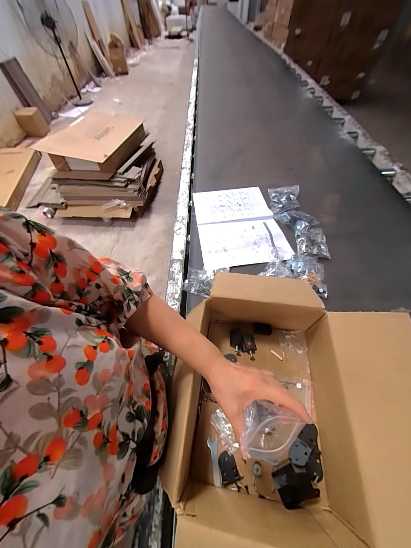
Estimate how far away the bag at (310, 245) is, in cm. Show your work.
Edge pixels: (296, 243), (327, 243)
Real size ≈ 10.3 cm
Size in the image = 327 − 296 = 31 px
Focal length ≈ 200 px
Distance from the camera = focal length × real size / size in the image = 200 × 10.3 / 31 = 66.5 cm
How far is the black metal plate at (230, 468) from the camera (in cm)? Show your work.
Edge pixels: (223, 450), (235, 484)
Real size ≈ 6.2 cm
Size in the image = √((235 − 223)² + (484 − 450)²) = 36 px
Distance from the camera = focal length × real size / size in the image = 200 × 6.2 / 36 = 34.4 cm
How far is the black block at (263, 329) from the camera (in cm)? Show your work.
Edge pixels: (252, 327), (272, 330)
Real size ≈ 4.9 cm
Size in the image = √((272 − 252)² + (330 − 327)²) = 20 px
Distance from the camera = focal length × real size / size in the image = 200 × 4.9 / 20 = 49.0 cm
